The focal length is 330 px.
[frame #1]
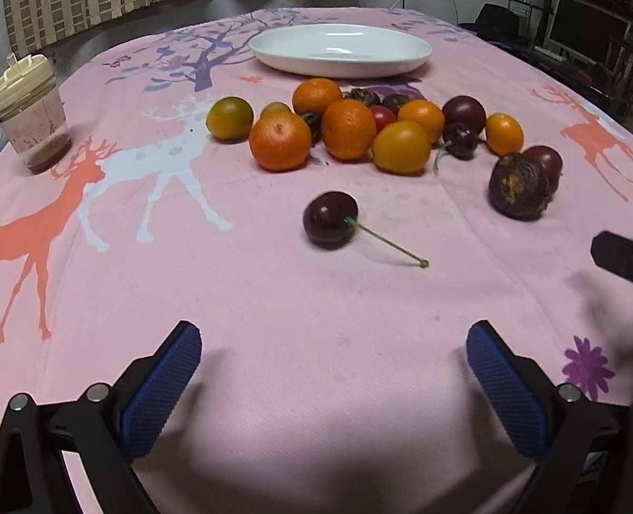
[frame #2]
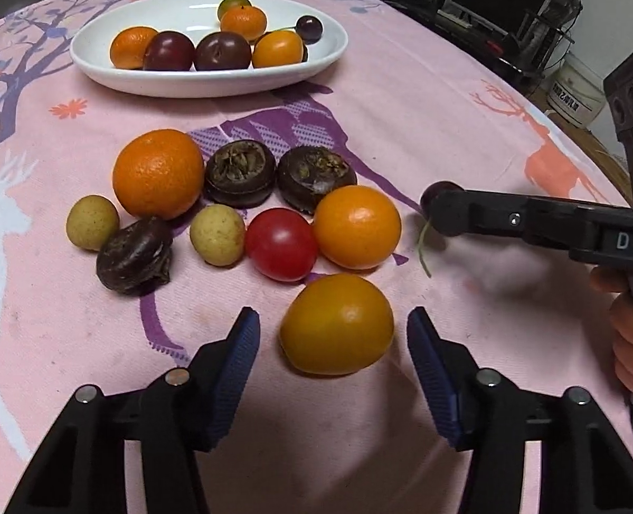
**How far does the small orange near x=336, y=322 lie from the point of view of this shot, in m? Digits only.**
0.103

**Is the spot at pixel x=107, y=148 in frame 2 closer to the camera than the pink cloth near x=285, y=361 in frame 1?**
no

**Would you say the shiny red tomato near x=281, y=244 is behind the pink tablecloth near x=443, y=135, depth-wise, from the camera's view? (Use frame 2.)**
no

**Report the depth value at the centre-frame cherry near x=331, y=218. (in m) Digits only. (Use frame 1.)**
0.164

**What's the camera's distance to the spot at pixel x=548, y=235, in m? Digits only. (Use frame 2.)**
0.100

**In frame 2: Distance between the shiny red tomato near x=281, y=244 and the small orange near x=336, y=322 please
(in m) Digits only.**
0.040

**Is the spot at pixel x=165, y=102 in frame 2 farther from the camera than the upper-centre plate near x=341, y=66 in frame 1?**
no

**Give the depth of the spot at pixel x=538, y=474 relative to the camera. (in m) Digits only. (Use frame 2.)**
0.100

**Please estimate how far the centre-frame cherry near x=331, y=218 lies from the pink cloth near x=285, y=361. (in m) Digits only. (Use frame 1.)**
0.075

